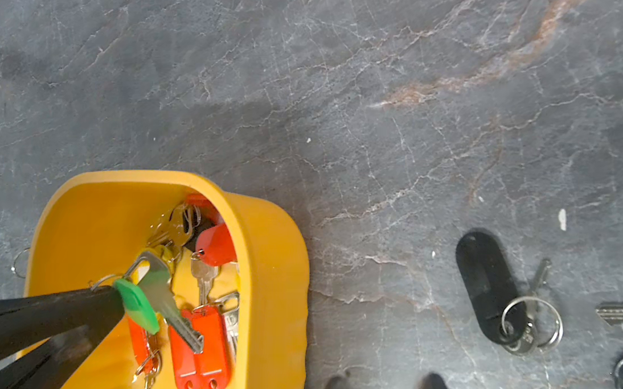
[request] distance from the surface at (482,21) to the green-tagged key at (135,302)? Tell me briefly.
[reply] approx 22.1 centimeters
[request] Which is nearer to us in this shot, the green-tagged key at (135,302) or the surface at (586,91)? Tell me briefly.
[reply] The surface at (586,91), by the look of it.
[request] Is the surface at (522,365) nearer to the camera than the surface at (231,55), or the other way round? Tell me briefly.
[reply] The nearer one is the surface at (522,365).
